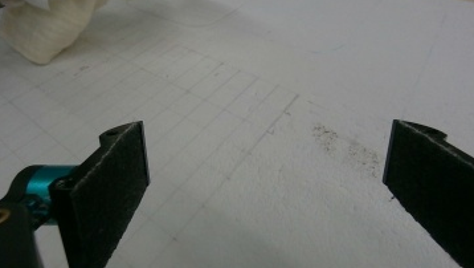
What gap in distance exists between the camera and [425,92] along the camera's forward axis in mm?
230

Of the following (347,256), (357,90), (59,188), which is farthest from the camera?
(357,90)

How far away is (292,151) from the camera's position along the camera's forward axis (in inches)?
7.67

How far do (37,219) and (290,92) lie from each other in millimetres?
198

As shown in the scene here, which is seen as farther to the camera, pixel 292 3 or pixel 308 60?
pixel 292 3

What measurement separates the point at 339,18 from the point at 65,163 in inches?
11.76

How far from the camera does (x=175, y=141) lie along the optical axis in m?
0.20

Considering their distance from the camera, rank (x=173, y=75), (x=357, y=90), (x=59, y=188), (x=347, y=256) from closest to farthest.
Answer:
(x=59, y=188), (x=347, y=256), (x=357, y=90), (x=173, y=75)

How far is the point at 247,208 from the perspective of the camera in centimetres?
16.9

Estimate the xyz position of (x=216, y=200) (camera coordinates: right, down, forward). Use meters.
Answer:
(-0.012, 0.040, 0.173)

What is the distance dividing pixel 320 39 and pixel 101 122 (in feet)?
0.71

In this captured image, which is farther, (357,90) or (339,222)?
(357,90)

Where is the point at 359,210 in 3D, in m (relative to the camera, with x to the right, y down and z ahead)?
(0.070, 0.043, 0.166)

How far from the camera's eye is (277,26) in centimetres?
30.5

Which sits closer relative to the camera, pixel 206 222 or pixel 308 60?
pixel 206 222

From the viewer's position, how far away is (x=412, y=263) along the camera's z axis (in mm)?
146

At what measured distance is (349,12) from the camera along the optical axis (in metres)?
0.32

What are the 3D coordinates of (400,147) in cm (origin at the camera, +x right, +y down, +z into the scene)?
(5.2, 0.4, 9.1)

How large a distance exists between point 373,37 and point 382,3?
8.3 cm

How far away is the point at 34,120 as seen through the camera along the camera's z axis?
8.79 inches

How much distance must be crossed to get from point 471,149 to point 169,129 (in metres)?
0.21

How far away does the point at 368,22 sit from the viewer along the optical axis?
1.000 feet

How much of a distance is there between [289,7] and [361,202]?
252 millimetres
